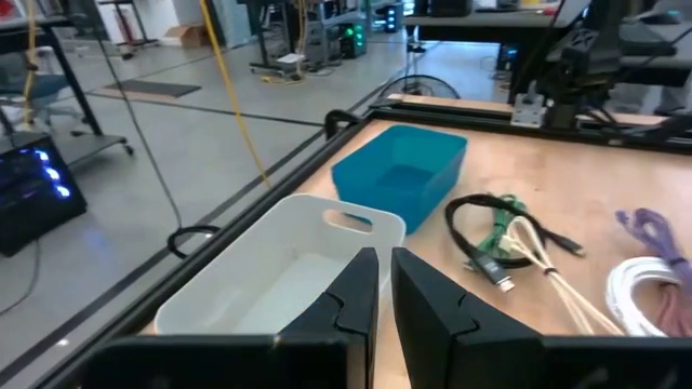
1. Compared with the blue bin at x=402, y=172, is the white-grey bin at x=292, y=269 closer to the camera? (yes/no)
Yes.
2. point x=261, y=239 vs point x=360, y=170, which is further away
point x=360, y=170
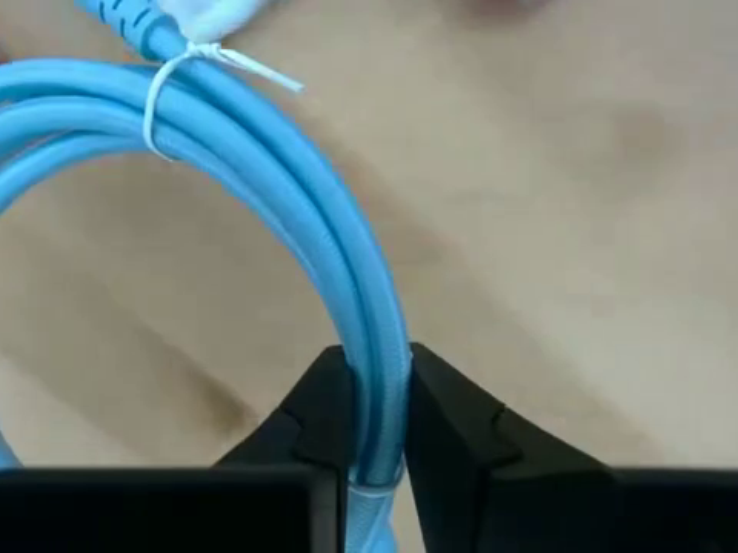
3. Compared with point x=660, y=490, is point x=594, y=139 closer to the camera? (yes/no)
No.
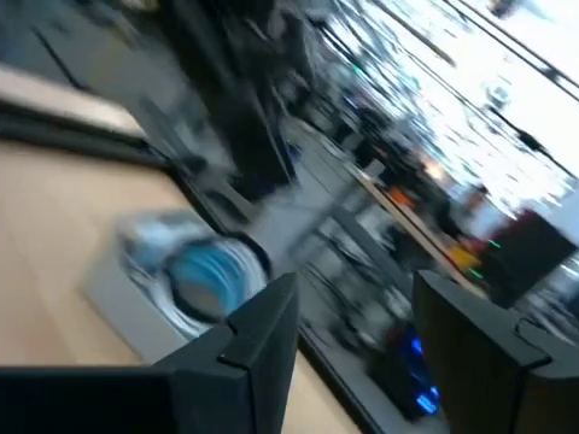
4. Compared with the tray at x=200, y=280, is point x=498, y=158 closer to the camera? (yes/no)
No.
